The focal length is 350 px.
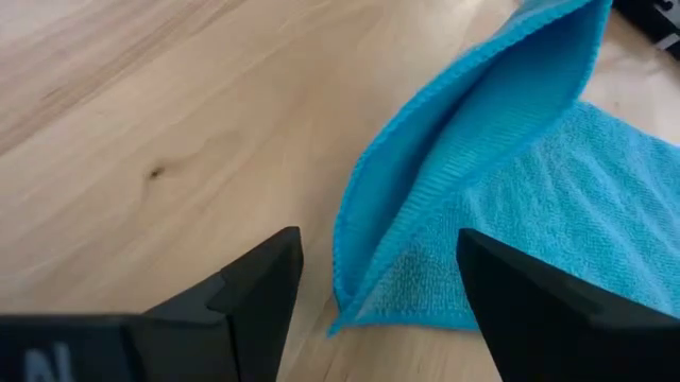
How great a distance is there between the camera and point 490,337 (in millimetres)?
78

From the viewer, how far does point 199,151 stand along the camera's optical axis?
0.365 ft

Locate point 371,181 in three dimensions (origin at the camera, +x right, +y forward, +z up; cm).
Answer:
(1.0, 11.1, 0.3)

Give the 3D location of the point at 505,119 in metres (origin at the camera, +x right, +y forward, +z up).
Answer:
(0.049, 0.101, 0.022)

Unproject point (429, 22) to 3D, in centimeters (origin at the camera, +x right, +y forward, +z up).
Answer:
(5.1, 19.7, 9.7)

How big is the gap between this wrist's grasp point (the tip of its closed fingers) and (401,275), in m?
0.020

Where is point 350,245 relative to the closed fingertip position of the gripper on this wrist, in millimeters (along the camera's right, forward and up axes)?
(-7, 1, 2)

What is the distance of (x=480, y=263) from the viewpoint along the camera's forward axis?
81 mm

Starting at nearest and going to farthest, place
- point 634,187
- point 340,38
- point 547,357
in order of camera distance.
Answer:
point 547,357 → point 340,38 → point 634,187

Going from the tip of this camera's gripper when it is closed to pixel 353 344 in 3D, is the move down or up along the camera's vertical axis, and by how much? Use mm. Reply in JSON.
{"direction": "down", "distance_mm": 29}

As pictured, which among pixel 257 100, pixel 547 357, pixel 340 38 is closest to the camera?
pixel 547 357

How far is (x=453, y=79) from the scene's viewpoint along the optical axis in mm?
96

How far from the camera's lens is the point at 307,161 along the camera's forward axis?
12.6 centimetres

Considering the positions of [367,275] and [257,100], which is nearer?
[367,275]

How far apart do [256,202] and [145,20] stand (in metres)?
0.077

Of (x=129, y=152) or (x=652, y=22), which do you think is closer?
(x=129, y=152)

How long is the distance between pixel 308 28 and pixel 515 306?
13.9 cm

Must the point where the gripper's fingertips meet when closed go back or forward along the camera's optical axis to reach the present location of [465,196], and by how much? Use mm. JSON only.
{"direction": "forward", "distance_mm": 40}

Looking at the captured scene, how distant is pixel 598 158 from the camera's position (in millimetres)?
204

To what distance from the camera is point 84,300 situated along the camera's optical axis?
0.084 meters

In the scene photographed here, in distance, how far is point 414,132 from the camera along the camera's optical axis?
10.5 centimetres

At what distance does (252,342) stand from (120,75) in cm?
9.5

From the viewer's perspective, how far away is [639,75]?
1.003 ft

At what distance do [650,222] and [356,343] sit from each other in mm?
194

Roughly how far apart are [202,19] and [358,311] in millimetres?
122

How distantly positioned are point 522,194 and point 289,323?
12.7 centimetres
